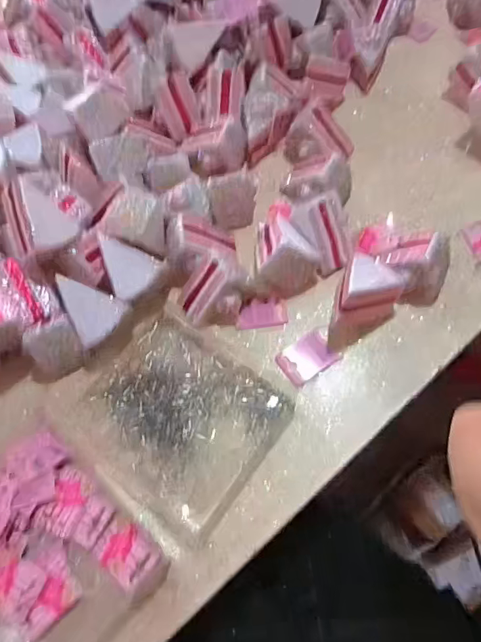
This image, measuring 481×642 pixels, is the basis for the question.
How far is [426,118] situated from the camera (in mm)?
660

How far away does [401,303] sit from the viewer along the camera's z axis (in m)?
0.540

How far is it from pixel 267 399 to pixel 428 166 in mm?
398

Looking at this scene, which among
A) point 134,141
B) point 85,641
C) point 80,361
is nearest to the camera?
point 85,641

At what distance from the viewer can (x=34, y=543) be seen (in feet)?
1.461

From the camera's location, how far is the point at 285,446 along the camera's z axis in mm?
483

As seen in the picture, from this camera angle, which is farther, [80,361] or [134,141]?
[134,141]

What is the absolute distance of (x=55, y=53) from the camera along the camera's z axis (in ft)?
2.583

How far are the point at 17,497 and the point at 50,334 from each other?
0.166 m

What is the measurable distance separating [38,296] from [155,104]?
0.329m

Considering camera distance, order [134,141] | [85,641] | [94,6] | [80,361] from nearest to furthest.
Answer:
1. [85,641]
2. [80,361]
3. [134,141]
4. [94,6]

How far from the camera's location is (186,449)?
0.484 m

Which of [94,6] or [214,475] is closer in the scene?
[214,475]

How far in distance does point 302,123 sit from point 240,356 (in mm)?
325

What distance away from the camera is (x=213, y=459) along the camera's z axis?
48.0cm

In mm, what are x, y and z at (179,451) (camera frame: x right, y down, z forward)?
(-64, 136, 483)

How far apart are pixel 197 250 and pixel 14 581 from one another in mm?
375

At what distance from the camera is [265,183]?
65.4 cm

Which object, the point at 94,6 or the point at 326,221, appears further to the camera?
the point at 94,6

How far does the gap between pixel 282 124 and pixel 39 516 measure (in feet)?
1.828

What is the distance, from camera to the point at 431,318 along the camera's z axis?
1.736 ft

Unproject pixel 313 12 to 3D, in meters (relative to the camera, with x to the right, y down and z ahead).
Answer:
(0.109, -0.461, 0.691)

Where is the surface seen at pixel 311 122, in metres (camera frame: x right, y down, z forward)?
(0.093, -0.262, 0.610)
